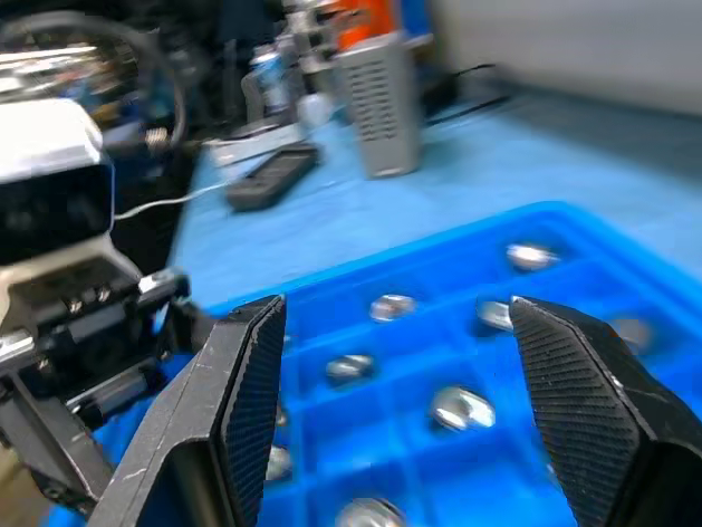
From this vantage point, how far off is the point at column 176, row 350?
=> 187mm
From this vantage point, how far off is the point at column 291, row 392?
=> 277mm
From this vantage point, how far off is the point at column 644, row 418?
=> 61mm
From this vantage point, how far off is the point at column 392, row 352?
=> 277mm
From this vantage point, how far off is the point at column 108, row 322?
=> 165mm
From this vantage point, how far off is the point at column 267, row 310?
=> 92mm
